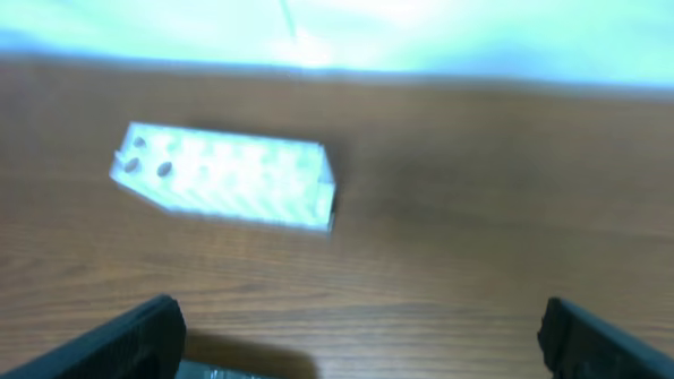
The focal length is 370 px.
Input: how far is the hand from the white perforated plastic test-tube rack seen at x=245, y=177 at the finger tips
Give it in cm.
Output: 24.0 cm
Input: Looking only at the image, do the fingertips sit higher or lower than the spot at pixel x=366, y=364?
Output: higher
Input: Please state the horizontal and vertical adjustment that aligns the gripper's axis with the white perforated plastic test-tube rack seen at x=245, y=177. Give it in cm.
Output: 10.1 cm left, then 5.1 cm down
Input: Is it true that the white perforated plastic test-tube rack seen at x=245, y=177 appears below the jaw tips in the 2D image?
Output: no
